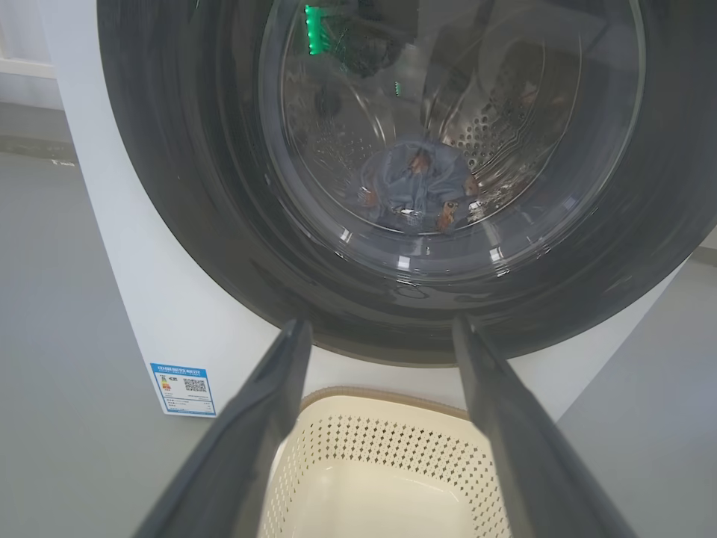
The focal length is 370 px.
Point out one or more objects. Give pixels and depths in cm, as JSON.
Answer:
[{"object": "door", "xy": [175, 186], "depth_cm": 28.7}, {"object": "washing machine", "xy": [161, 314], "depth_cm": 41.2}, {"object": "clothes", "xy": [416, 186], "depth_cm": 40.0}]

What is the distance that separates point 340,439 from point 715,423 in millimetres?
716

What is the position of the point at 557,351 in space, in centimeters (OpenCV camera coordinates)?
(25.0, 10.5, 43.7)

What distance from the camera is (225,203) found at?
0.30 metres

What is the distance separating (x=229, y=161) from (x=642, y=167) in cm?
33.2

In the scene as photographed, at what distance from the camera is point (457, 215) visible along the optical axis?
0.42 m

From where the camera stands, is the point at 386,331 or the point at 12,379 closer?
the point at 386,331

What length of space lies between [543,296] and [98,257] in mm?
814

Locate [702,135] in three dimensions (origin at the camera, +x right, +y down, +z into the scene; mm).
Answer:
(258, -100, 240)

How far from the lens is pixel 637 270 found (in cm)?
30.8

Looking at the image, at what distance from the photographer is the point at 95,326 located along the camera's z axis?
657 mm

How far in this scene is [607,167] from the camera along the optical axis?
0.29m

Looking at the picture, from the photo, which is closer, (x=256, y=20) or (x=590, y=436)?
(x=256, y=20)

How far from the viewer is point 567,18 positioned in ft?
0.84

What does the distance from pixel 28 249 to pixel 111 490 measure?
21.47 inches

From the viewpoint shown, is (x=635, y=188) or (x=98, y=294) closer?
(x=635, y=188)

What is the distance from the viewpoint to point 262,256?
12.92 inches

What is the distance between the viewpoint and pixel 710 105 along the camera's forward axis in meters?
0.23
